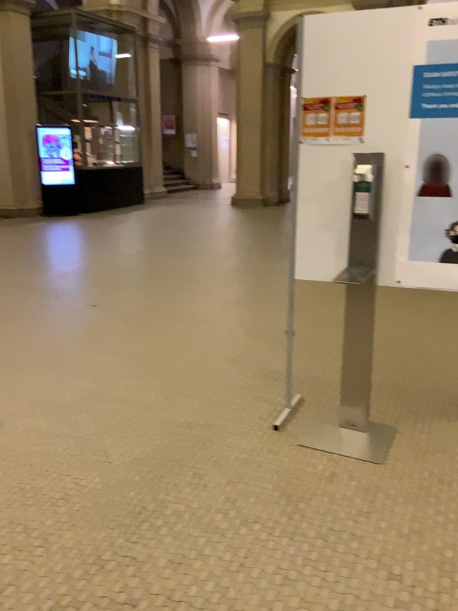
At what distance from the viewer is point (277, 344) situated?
4.21m

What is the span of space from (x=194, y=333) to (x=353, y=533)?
96.9 inches

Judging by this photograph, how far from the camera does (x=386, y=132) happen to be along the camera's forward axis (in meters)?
2.64

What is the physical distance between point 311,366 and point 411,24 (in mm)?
2061

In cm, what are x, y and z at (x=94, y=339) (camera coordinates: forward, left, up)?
(432, 99, -25)

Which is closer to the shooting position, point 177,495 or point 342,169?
point 177,495

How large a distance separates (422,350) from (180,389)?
177 cm

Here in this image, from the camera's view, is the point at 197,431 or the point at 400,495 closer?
the point at 400,495

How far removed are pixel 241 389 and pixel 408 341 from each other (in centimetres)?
150

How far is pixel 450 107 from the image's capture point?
8.30ft

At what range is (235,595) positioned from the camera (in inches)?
73.9

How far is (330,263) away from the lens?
287 cm

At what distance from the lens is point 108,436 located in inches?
114

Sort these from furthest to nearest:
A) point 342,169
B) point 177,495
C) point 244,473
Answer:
point 342,169, point 244,473, point 177,495

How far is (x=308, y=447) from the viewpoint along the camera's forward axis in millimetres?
2814

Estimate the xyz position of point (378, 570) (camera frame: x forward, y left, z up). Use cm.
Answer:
(199, -50, -89)

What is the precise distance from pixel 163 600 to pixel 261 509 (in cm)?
60

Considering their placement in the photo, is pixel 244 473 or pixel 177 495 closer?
pixel 177 495

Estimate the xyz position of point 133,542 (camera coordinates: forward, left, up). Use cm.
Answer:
(212, 35, -85)

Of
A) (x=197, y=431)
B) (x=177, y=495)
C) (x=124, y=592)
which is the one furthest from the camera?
(x=197, y=431)

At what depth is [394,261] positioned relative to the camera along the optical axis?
109 inches

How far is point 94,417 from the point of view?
311 centimetres

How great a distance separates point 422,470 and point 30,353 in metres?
2.67
